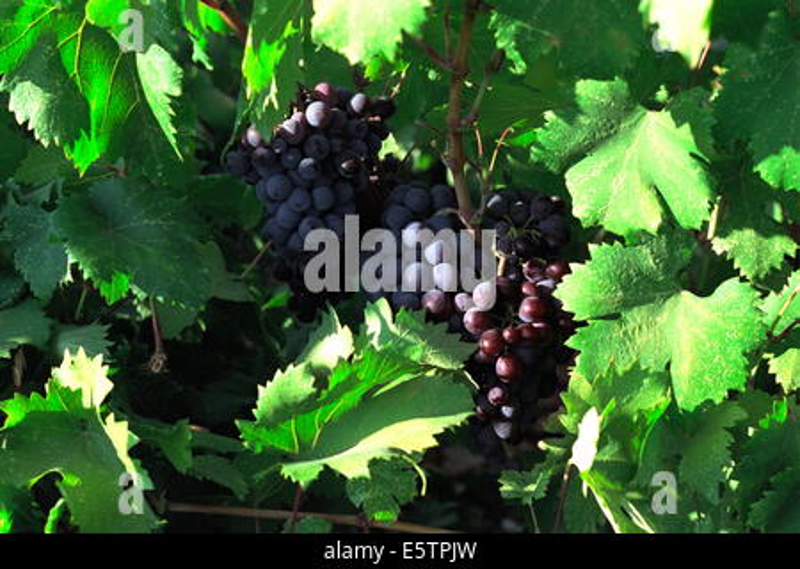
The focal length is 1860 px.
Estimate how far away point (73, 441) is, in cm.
102.8
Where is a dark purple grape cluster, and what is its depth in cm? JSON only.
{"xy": [518, 319], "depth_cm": 108.1}
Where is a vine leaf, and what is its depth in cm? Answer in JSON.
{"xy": [356, 400], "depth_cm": 103.2}
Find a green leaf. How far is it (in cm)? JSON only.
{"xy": [662, 320], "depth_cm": 104.8}
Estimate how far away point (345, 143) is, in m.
1.120
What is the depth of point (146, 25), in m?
1.050
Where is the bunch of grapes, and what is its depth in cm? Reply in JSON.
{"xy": [313, 175], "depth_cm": 111.6}
